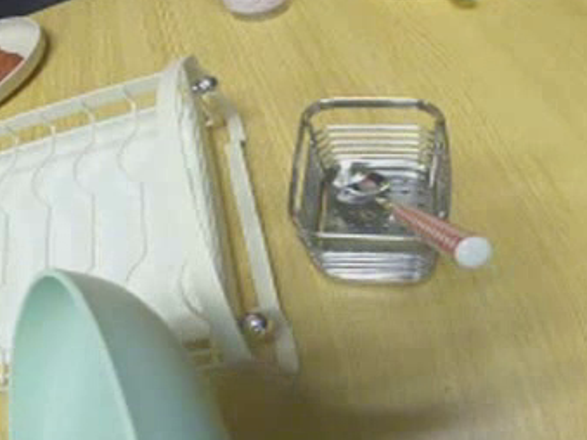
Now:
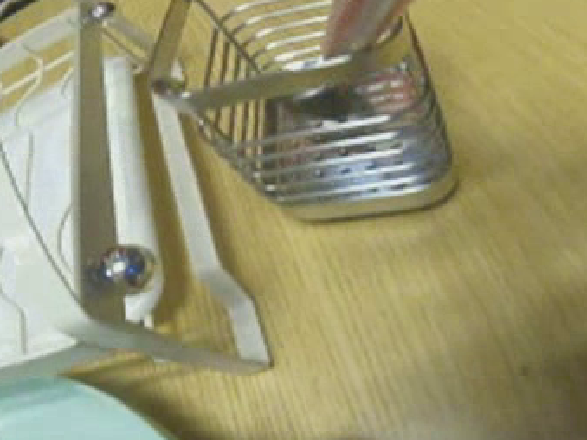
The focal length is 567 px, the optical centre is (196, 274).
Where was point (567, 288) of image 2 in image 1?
[478, 354]
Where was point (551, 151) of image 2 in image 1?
[490, 271]
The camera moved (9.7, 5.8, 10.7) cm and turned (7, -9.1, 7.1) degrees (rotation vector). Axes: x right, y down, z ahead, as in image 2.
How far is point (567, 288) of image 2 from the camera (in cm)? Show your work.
Same point in image 1: (478, 354)
Lens distortion: too large to triangulate
Estimated depth ≈ 14.7 cm
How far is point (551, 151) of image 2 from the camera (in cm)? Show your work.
Same point in image 1: (490, 271)
Lens distortion: too large to triangulate
Estimated depth ≈ 16.4 cm
